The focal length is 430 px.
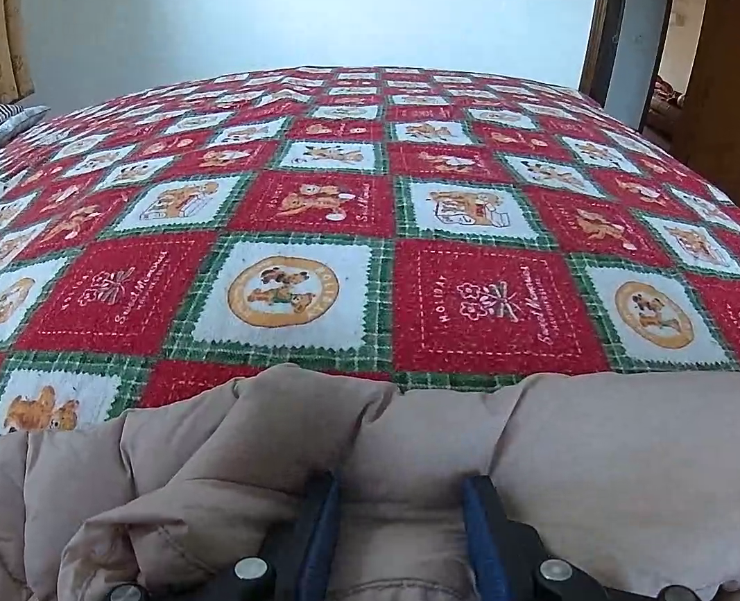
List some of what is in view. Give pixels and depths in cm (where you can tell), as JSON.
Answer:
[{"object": "red patchwork bedspread", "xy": [326, 213]}, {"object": "beige puffer jacket", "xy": [638, 456], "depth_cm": 9.2}]

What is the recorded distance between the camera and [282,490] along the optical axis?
9.3 cm

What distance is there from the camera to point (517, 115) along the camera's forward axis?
1.451ft

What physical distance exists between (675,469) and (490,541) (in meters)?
0.061

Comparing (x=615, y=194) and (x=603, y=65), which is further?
(x=603, y=65)

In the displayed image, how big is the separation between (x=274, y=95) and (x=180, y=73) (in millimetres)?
1313

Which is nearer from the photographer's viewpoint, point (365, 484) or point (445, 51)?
point (365, 484)

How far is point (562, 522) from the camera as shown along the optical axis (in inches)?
3.42

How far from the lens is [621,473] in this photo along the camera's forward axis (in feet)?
0.296

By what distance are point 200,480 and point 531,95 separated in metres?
0.692

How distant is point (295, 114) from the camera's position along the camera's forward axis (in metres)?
0.415

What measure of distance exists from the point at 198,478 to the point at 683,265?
0.273 m

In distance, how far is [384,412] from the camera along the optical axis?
11.1 centimetres

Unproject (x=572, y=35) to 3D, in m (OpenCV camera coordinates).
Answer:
(0.776, -1.125, 1.330)

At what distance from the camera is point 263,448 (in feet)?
0.311

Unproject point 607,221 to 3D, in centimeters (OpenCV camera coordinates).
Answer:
(15.4, -5.8, 24.5)

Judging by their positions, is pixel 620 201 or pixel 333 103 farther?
pixel 333 103

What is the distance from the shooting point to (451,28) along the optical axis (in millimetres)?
1370
